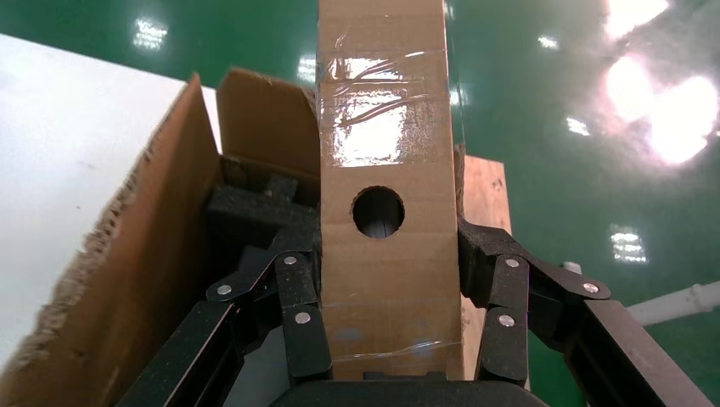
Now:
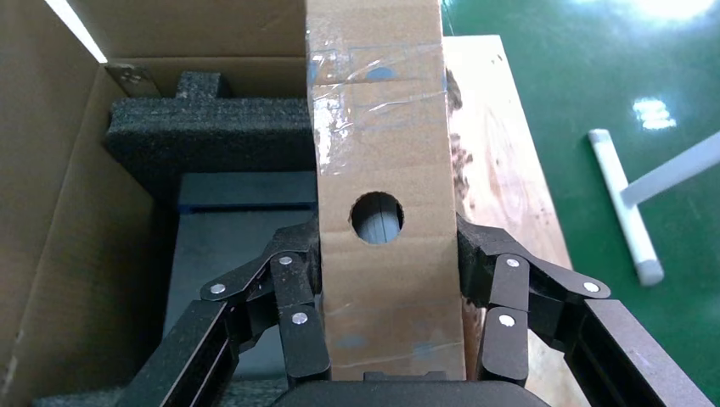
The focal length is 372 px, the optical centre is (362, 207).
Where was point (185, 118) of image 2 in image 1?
[267, 212]
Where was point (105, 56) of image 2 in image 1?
[223, 150]
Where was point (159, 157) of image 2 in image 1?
[236, 231]
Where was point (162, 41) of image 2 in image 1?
[267, 154]
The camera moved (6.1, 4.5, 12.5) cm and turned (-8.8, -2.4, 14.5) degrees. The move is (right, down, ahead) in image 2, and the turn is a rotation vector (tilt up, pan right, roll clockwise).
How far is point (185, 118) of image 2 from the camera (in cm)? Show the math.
Same point in image 1: (267, 212)
Lens distortion: small
Corrected for the turn = (267, 212) rotated by (8.8, 2.4, -14.5) degrees = (280, 177)
Shift in x = 280 - 185 = 95 px
Pixels from centre = 280 - 362 = -82 px
Depth = (focal length * move right - pixels from centre * move ahead) / shift = (372 * 6.1 - (-82) * 12.5) / 95 = (2269.2 - (-1025)) / 95 = 3294.2 / 95 = 34.7 cm
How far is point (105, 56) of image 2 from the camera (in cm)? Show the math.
Same point in image 1: (223, 150)
Lens distortion: small
Corrected for the turn = (223, 150) rotated by (8.8, 2.4, -14.5) degrees = (220, 127)
Shift in x = 220 - 105 = 115 px
Pixels from centre = 220 - 362 = -142 px
Depth = (focal length * move right - pixels from centre * move ahead) / shift = (372 * 6.1 - (-142) * 12.5) / 115 = (2269.2 - (-1775)) / 115 = 4044.2 / 115 = 35.2 cm
